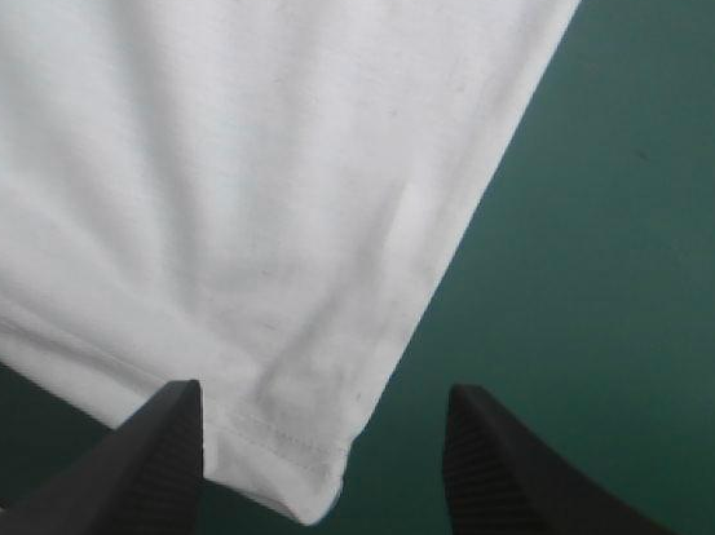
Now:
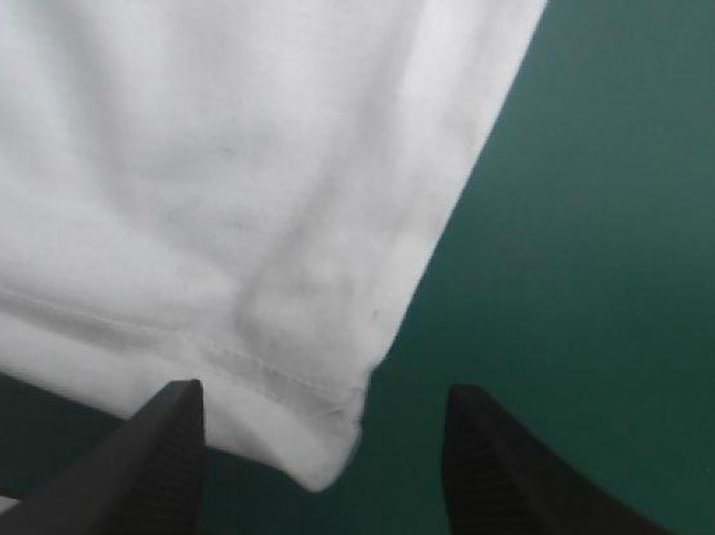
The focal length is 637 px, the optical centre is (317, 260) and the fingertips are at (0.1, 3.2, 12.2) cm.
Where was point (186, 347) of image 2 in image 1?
[220, 413]
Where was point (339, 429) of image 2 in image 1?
[326, 479]
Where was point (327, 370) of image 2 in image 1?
[321, 435]
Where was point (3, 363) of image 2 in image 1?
[95, 410]
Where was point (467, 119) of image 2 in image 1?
[428, 265]
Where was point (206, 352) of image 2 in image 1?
[233, 417]
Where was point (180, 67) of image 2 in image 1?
[242, 218]
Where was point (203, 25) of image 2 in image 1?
[261, 193]
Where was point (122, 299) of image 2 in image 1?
[181, 371]
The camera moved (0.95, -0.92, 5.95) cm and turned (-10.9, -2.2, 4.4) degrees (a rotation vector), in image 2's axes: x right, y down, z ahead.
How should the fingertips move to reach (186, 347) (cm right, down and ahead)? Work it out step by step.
In image 1: (220, 413)
Lens distortion: small
Corrected for the turn = (220, 413) rotated by (10.9, 2.2, -4.4) degrees = (254, 294)
Parallax in x = 254 - 186 = 68 px
Pixels from centre = 254 - 317 = -63 px
Depth = (focal length * move right - pixels from centre * move ahead) / parallax = (637 * 0.95 - (-63) * 5.95) / 68 = (605.15 - (-374.85)) / 68 = 980 / 68 = 14.4 cm
Right of the camera = (x - centre x) * depth / focal length = (186 - 317) * 14.4 / 637 = -3.0 cm
Down from the camera = (y - centre y) * depth / focal length = (347 - 260) * 14.4 / 637 = 2.0 cm
From the fingertips = (right, down, depth) - fingertips = (-3.0, 2.0, 14.4) - (0.1, 3.2, 12.2) = (-3.1, -1.2, 2.2) cm
Is that point where the fingertips would close? no
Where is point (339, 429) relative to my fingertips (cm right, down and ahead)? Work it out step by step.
In image 1: (326, 479)
Lens distortion: small
Corrected for the turn = (326, 479) rotated by (10.9, 2.2, -4.4) degrees = (361, 349)
Parallax in y = 349 - 429 = -80 px
Pixels from centre = 349 - 260 = 89 px
Depth = (focal length * move down - pixels from centre * move ahead) / parallax = (637 * (-0.92) - 89 * 5.95) / (-80) = (-586.04 - 529.55) / (-80) = -1115.59 / (-80) = 13.9 cm
Right of the camera = (x - centre x) * depth / focal length = (339 - 317) * 13.9 / 637 = 0.5 cm
Down from the camera = (y - centre y) * depth / focal length = (429 - 260) * 13.9 / 637 = 3.7 cm
From the fingertips = (right, down, depth) - fingertips = (0.5, 3.7, 13.9) - (0.1, 3.2, 12.2) = (0.4, 0.5, 1.7) cm
Is that point where the fingertips would close? maybe
